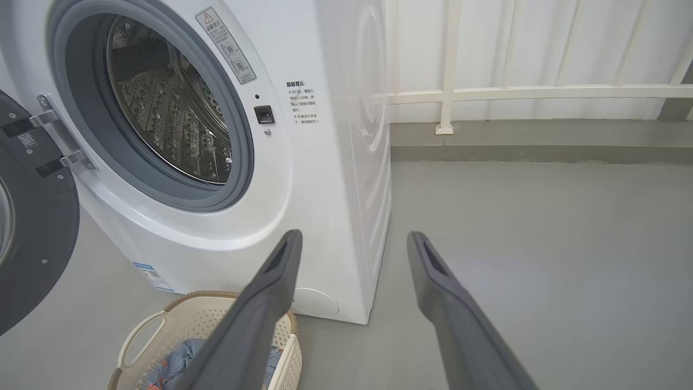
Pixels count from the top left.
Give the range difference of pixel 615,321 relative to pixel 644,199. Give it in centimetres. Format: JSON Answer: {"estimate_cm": -24}
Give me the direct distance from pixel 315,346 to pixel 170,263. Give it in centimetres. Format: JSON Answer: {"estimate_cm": 35}
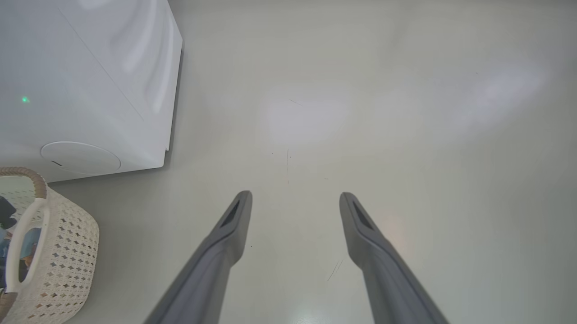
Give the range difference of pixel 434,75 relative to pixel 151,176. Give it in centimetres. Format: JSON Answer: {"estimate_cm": 12}
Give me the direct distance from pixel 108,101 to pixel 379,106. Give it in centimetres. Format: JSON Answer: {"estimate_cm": 48}
